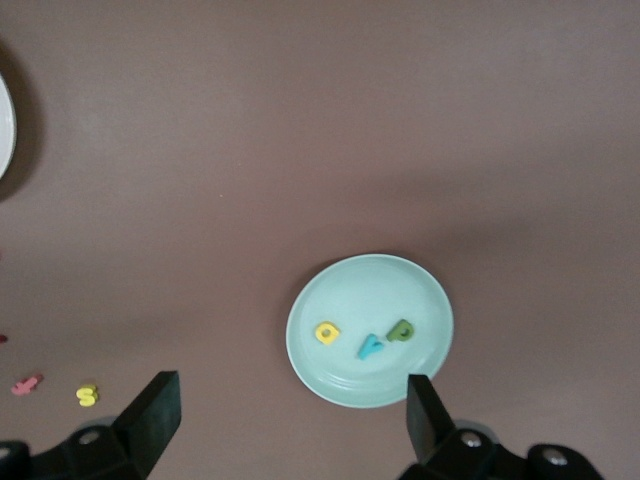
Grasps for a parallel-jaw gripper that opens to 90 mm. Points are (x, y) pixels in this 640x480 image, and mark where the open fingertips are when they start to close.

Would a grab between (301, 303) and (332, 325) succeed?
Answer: No

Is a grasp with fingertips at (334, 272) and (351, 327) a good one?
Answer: No

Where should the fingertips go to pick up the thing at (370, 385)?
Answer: [[287, 292], [345, 336]]

